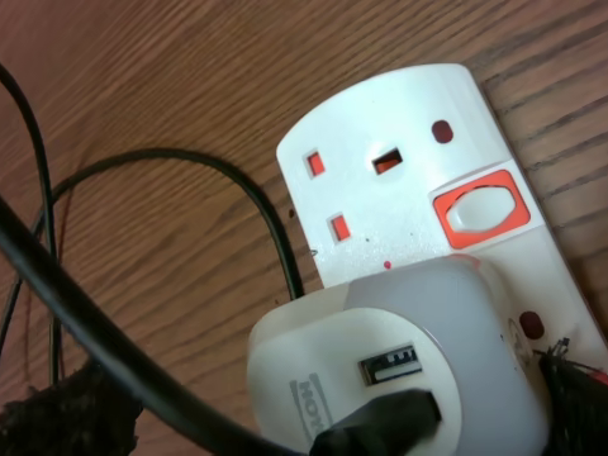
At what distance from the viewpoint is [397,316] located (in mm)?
79

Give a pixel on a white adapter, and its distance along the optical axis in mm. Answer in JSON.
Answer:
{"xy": [470, 322], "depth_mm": 74}

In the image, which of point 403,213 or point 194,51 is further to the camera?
point 194,51

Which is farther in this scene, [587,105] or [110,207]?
[110,207]

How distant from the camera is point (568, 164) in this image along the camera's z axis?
111 mm

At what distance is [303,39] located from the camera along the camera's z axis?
163 mm

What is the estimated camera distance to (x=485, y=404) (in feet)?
0.23

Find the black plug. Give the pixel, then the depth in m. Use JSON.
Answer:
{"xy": [380, 424], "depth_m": 0.065}

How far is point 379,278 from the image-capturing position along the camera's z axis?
0.09 metres

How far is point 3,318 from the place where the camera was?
28.8 cm

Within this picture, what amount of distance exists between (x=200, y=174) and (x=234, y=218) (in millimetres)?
30

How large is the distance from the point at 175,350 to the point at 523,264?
167 mm

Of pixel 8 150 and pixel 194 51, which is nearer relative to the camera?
pixel 194 51

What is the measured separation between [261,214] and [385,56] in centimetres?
7.7

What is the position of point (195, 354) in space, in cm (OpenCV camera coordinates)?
(-5.0, 5.9, 19.7)

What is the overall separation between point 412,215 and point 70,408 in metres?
0.09

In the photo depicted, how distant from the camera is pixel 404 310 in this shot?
0.08m

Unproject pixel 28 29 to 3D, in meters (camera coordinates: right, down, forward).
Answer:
(-0.183, -0.132, 0.288)

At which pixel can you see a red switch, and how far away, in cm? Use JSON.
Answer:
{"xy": [483, 212], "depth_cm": 10.2}

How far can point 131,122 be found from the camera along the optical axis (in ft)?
0.74

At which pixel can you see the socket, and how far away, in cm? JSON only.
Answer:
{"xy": [369, 139], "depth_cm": 11.8}
